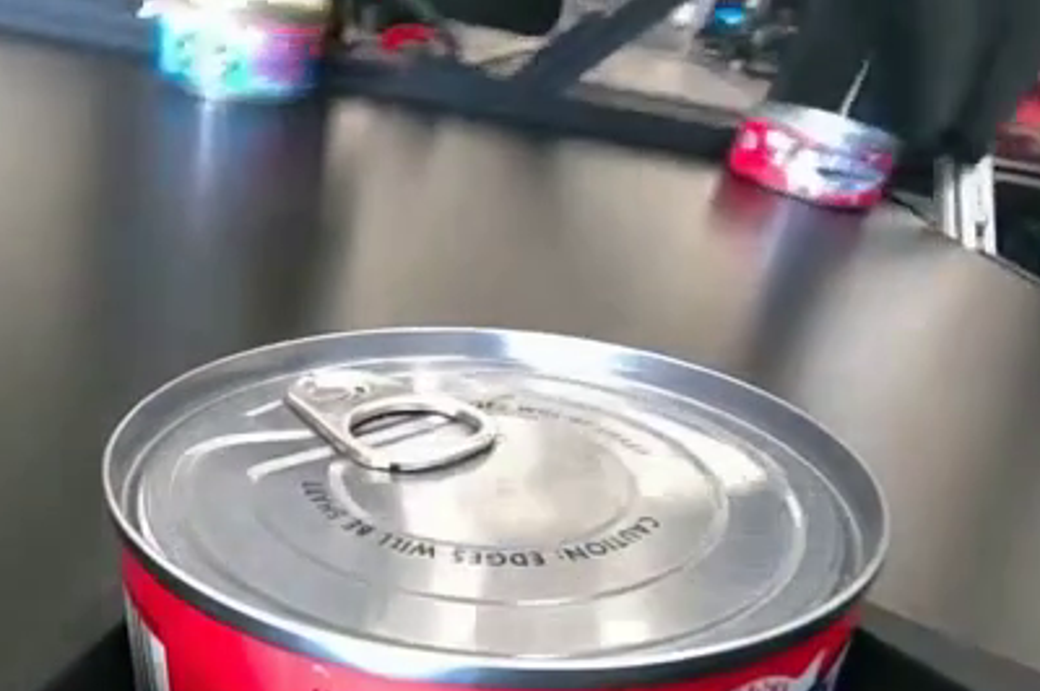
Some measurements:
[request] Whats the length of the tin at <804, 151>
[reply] About 3.2 in.
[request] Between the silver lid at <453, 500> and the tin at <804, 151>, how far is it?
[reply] About 17.3 in.
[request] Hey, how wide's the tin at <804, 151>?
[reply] About 1.7 in.
